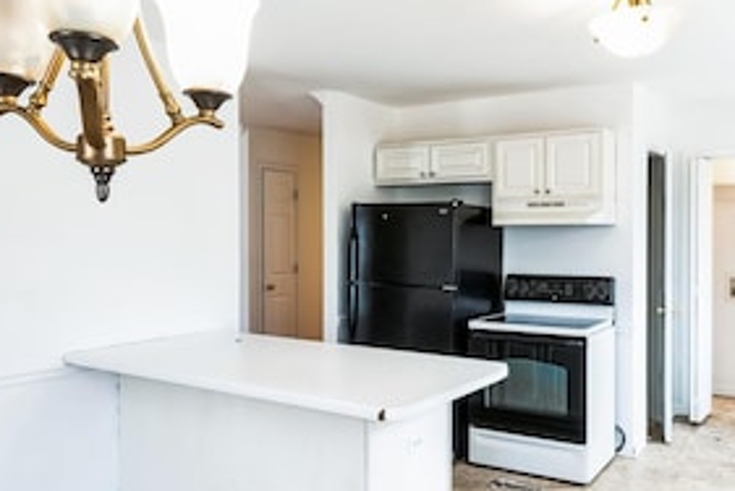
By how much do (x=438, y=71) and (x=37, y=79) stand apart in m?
2.93

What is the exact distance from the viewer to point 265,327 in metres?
6.72

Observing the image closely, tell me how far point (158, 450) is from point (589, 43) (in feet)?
9.23

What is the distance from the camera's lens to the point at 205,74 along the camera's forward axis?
1283mm

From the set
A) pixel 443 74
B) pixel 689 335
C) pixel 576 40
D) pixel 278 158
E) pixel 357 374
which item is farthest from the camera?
pixel 278 158

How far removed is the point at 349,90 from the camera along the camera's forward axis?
15.1 feet

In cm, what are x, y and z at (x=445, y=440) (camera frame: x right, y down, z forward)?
(34, 81, 290)

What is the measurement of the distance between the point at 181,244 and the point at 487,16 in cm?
188

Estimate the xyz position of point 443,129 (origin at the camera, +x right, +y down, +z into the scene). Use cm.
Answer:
(57, -83, 500)

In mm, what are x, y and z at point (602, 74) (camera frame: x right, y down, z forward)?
(1407, -1012, 4041)

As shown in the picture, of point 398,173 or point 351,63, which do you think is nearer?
point 351,63

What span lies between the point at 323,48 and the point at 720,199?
400cm

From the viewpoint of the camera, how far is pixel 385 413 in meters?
2.15

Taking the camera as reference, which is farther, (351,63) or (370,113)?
(370,113)

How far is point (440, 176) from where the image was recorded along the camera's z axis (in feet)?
15.1

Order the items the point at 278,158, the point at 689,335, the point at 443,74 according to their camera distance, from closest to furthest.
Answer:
the point at 443,74 → the point at 689,335 → the point at 278,158

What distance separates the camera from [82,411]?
327cm

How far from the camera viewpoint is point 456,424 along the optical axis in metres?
4.39

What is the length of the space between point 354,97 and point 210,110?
3568 mm

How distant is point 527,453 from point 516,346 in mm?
627

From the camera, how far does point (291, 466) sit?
275 cm

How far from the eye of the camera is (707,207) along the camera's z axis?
192 inches
